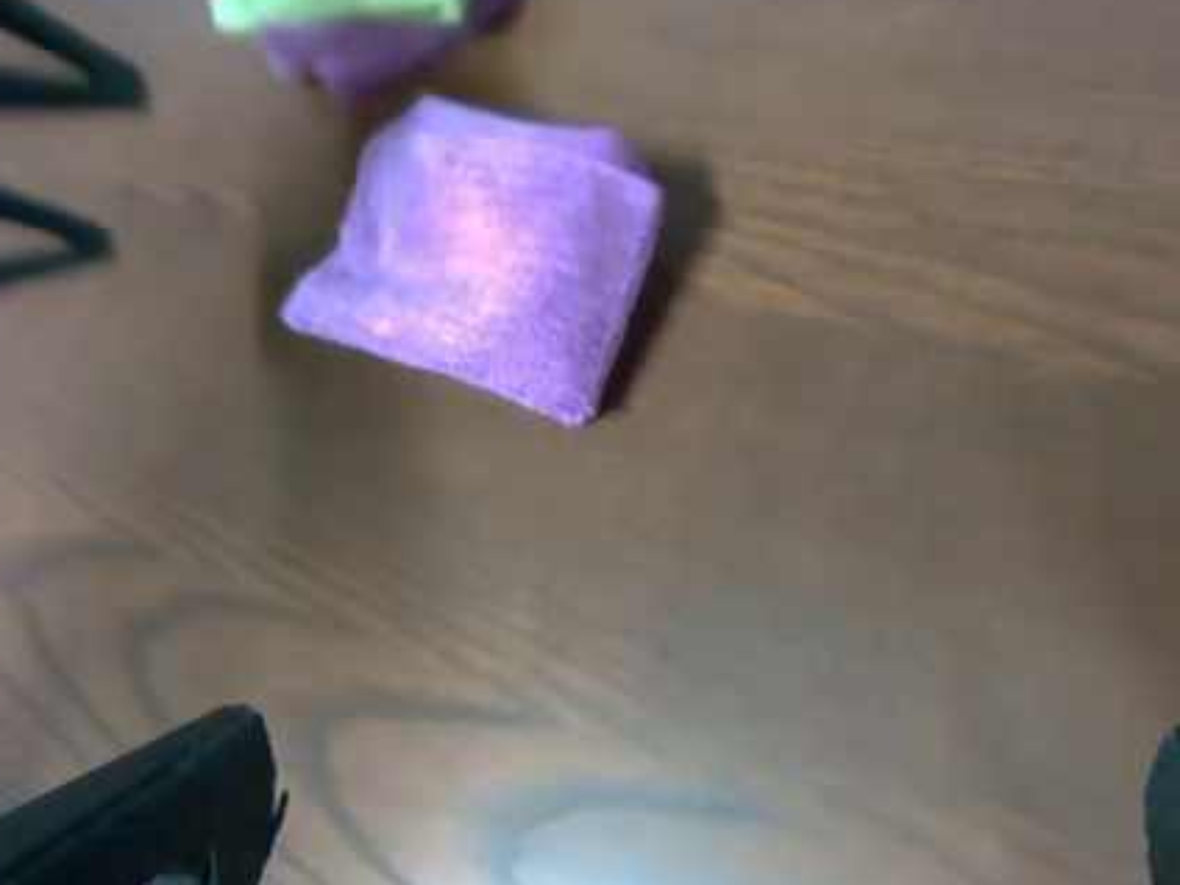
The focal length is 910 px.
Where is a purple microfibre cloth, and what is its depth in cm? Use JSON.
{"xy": [480, 276], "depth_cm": 35.7}
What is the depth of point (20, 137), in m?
0.597
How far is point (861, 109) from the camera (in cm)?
39.6
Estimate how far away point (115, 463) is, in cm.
44.4
